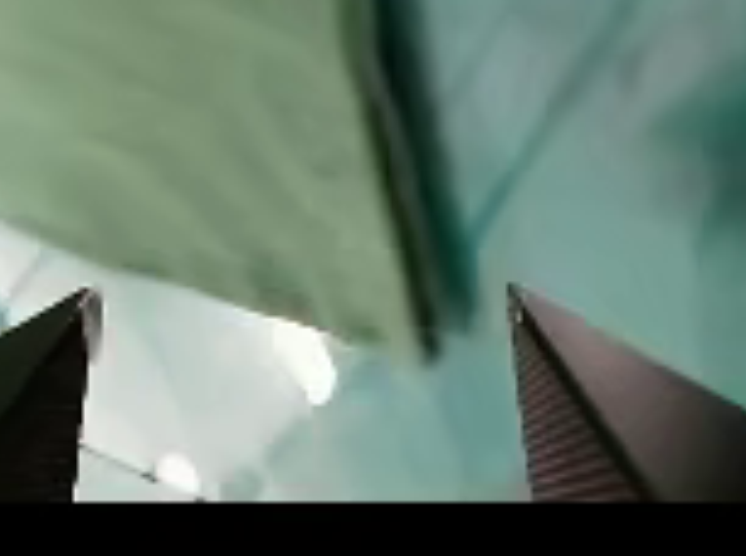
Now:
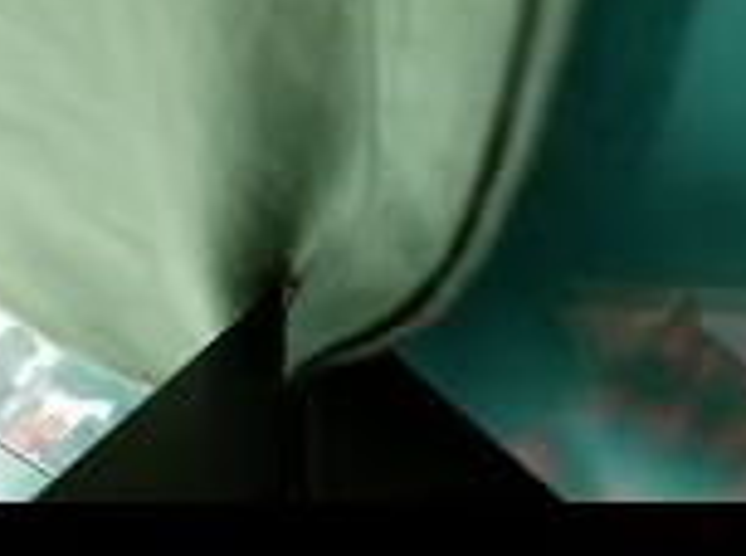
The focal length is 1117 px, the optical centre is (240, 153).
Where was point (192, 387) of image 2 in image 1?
on the gripper
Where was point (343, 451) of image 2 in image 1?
on the gripper
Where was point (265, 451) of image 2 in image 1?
on the gripper
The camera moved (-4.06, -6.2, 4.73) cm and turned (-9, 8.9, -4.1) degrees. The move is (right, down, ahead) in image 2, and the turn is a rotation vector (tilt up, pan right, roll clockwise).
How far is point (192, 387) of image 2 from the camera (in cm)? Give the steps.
Match in image 1: it moves with the camera, so can't triangulate
Depth: about 13.0 cm
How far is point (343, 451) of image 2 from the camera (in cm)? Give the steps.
Match in image 1: it moves with the camera, so can't triangulate
Depth: about 11.6 cm
